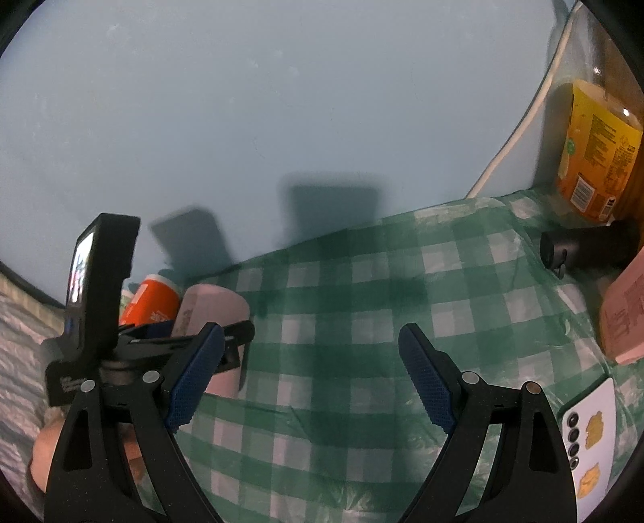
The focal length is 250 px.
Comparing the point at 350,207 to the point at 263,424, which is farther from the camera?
the point at 350,207

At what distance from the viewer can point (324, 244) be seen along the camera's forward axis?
26.2cm

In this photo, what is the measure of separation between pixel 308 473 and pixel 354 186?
0.250 m

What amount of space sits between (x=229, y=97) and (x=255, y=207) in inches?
4.32

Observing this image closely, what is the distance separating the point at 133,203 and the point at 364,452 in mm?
311

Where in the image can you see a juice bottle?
(596, 153)

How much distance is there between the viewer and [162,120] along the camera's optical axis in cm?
14.3

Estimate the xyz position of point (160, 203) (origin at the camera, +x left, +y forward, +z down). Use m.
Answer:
(0.152, 0.212, -0.058)

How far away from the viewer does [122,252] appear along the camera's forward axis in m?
0.107

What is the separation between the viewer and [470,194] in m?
0.212

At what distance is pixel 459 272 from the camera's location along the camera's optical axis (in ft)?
0.627

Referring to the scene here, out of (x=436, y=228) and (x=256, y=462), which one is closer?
(x=256, y=462)

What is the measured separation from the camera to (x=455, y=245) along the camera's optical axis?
20.4 cm

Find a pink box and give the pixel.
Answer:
(624, 310)

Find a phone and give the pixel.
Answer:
[588,435]

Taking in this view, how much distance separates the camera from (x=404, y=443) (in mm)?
137

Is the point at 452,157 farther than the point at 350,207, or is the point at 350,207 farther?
the point at 350,207

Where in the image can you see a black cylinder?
(584, 246)

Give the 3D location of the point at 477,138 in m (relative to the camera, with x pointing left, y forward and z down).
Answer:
(-0.145, 0.163, -0.108)

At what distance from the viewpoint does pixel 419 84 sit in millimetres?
131
